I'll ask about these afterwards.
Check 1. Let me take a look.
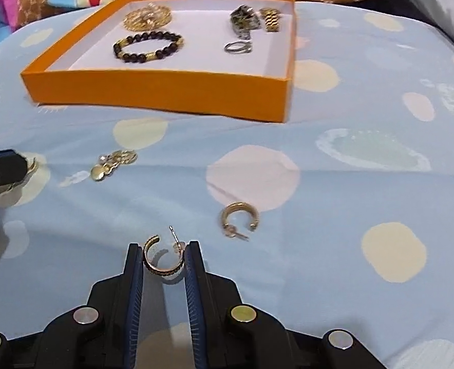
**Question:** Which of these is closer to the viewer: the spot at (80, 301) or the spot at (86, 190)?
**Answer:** the spot at (80, 301)

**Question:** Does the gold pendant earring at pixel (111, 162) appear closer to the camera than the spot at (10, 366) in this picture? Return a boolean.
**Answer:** false

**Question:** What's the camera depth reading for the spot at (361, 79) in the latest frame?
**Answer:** about 22.8 centimetres

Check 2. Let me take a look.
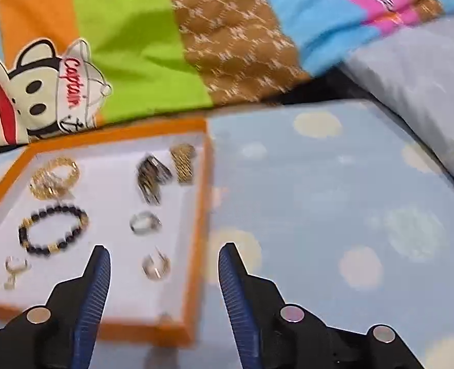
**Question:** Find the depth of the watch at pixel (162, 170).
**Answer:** about 27.5 centimetres

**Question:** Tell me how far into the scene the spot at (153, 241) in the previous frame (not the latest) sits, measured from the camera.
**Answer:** about 14.5 centimetres

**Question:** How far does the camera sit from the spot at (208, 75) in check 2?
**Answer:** about 43.0 centimetres

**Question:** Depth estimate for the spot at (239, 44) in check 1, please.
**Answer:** about 27.2 centimetres

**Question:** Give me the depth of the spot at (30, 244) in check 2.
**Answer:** about 23.3 centimetres

